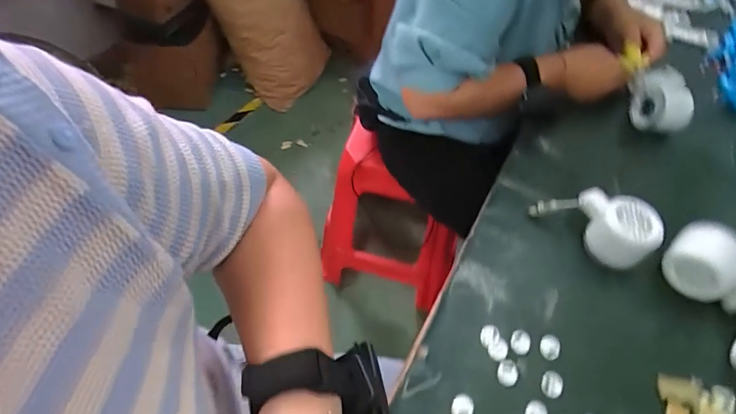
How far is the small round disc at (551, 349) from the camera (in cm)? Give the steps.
Endpoints: (550, 334), (550, 360)
Physical size ≈ 2.4 cm
Size in the image = 360 - 334 = 26 px
Focal length ≈ 420 px
Depth = focal length · physical size / size in the image = 420 · 2.4 / 26 = 38.8 cm
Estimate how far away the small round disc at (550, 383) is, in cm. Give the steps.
Endpoints: (552, 370), (552, 398)
Physical size ≈ 2.4 cm
Size in the image = 398 - 370 = 28 px
Depth = focal length · physical size / size in the image = 420 · 2.4 / 28 = 36.0 cm
